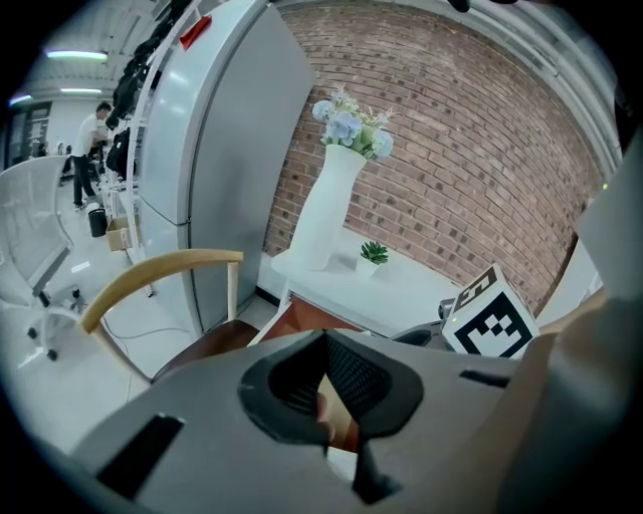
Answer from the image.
[INFO] the point at (215, 279) camera depth: 25.5 inches
[INFO] distance camera to the point at (313, 200): 10.4 inches
[INFO] the point at (266, 328) depth value: 12.4 inches
[INFO] the point at (395, 353) camera distance: 2.7 inches
[INFO] spatial distance the point at (313, 200) to the point at (395, 353): 10.0 inches
[INFO] sensor-to-point at (266, 154) distance: 23.6 inches
